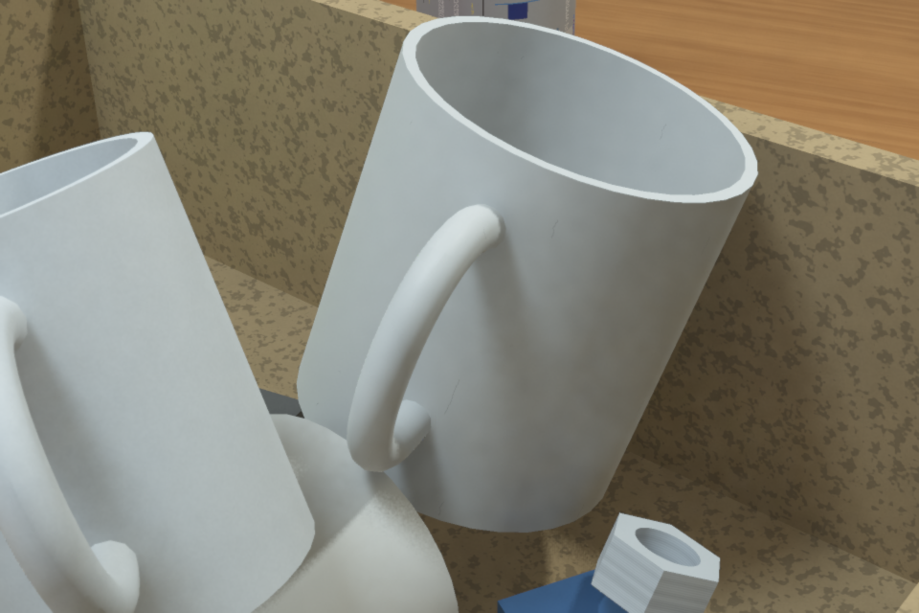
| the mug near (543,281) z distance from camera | 310 millimetres |
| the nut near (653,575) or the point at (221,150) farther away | the point at (221,150) |
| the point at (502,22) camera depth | 364 millimetres |
